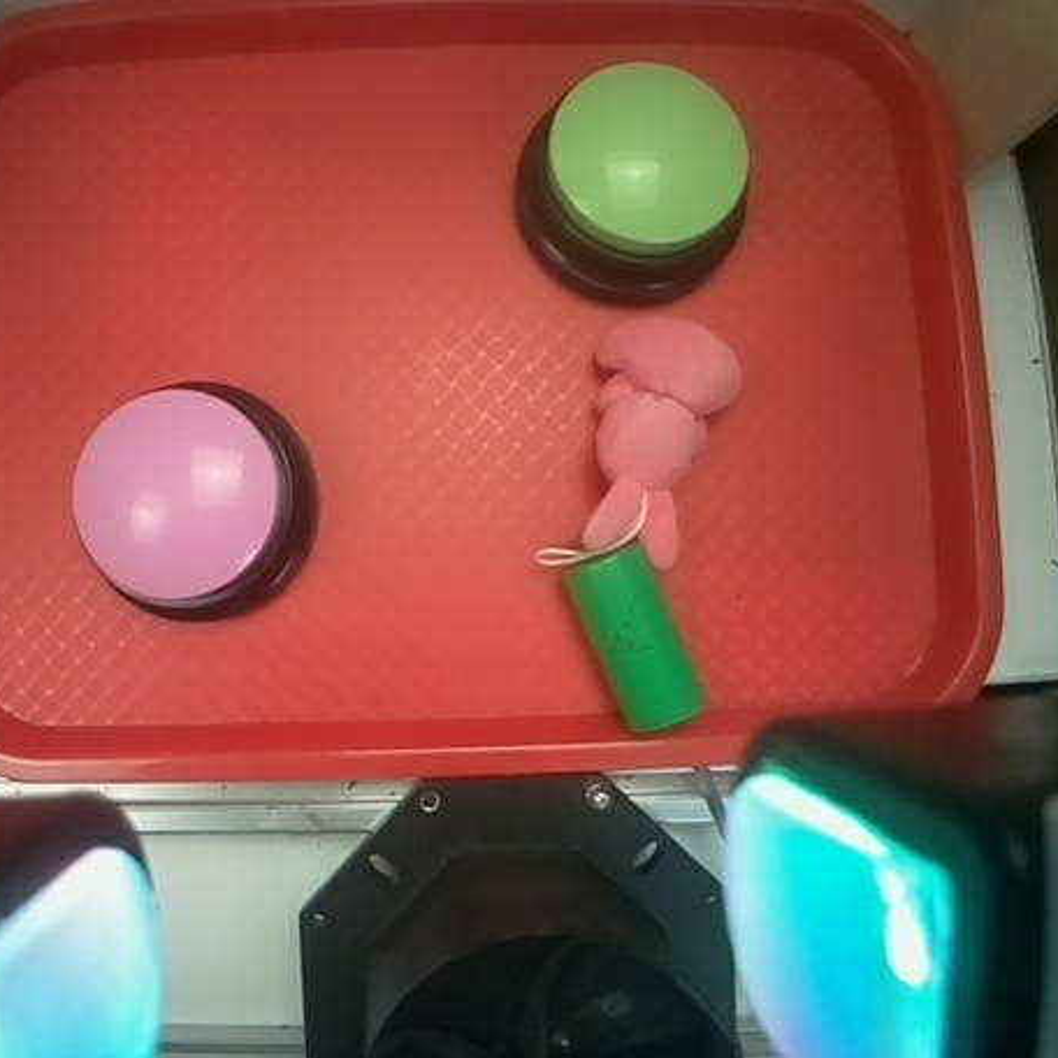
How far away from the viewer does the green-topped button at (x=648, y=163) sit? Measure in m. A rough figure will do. around 0.26 m
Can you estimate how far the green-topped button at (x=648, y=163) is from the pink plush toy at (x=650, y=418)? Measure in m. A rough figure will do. around 0.09 m
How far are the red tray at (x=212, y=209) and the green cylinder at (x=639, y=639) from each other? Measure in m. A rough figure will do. around 0.23 m
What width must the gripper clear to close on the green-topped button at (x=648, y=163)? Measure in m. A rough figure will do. around 0.07 m
